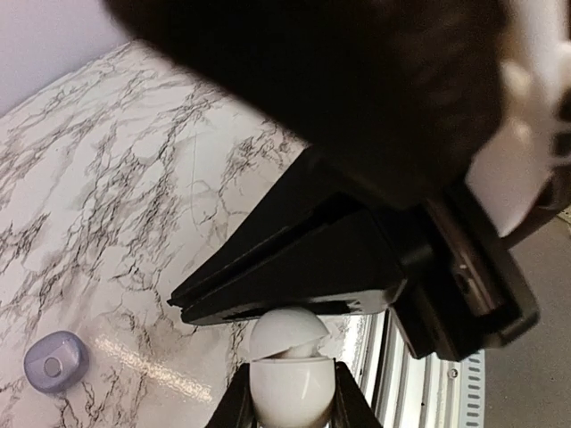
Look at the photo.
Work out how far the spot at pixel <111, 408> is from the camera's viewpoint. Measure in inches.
around 7.2 in
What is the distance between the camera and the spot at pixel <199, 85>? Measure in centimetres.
around 52.5 cm
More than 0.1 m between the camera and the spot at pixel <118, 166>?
yep
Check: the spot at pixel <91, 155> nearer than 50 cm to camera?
yep
